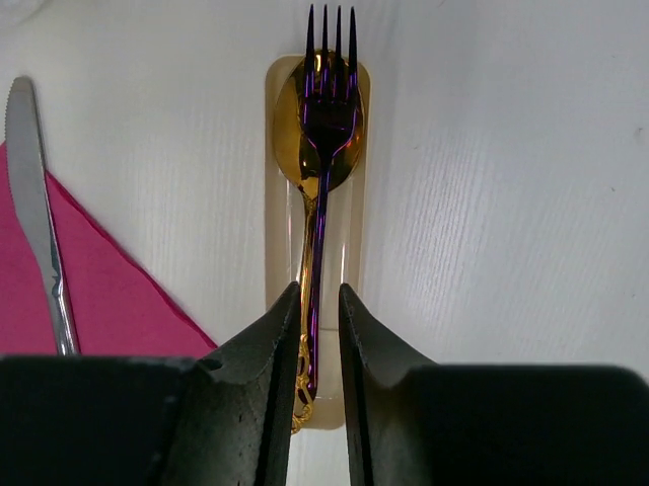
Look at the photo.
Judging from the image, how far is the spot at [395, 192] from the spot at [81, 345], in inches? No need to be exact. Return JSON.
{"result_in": 8}
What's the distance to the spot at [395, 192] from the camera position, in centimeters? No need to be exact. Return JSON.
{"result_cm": 21}
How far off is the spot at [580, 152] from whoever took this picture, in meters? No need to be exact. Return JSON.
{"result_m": 0.20}
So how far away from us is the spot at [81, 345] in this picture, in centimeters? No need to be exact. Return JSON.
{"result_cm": 25}
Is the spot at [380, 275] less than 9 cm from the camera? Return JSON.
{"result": false}
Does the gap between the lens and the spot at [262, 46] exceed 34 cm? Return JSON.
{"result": false}
